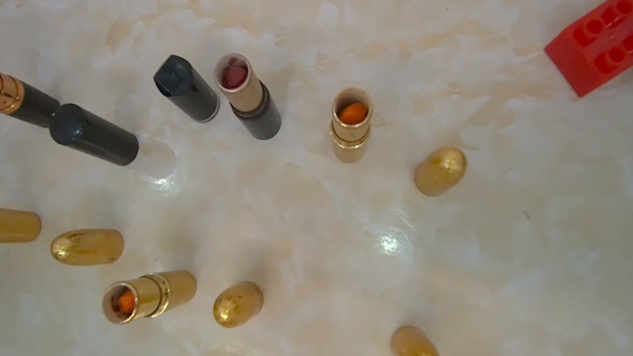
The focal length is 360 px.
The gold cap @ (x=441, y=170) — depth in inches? About 6.4 inches
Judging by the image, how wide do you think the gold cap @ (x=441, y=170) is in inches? About 0.7 inches
